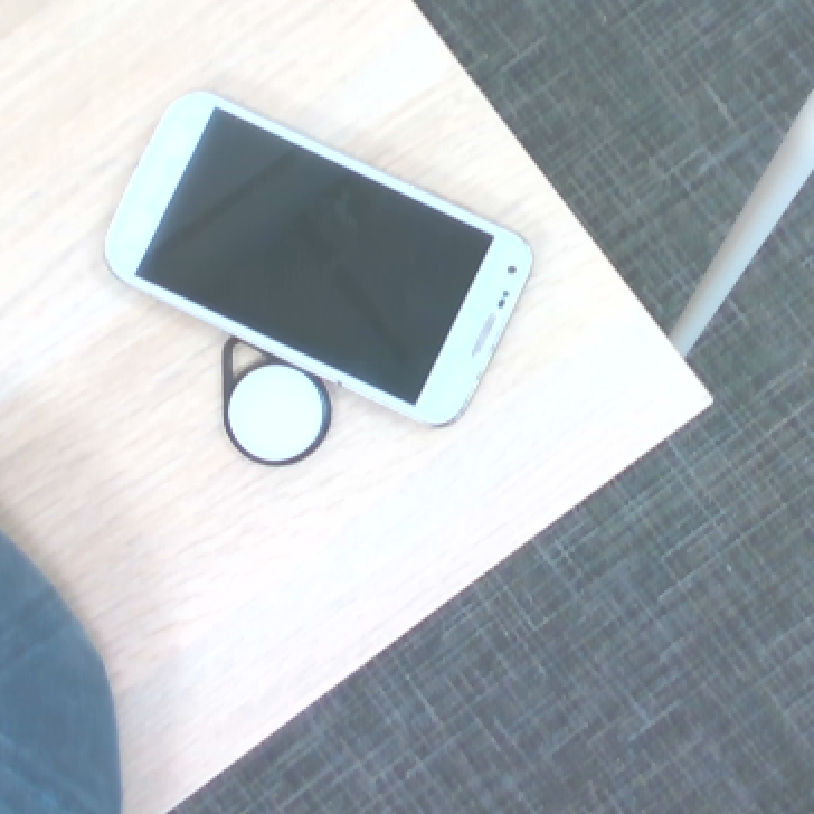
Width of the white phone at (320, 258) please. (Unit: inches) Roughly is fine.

approximately 3 inches

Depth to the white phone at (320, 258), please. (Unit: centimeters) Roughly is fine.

approximately 44 centimeters

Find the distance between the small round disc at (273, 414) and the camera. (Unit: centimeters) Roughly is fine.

approximately 44 centimeters

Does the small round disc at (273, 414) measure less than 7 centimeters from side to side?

yes

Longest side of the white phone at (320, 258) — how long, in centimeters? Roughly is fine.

approximately 13 centimeters

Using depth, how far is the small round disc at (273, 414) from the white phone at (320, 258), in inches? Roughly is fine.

approximately 2 inches

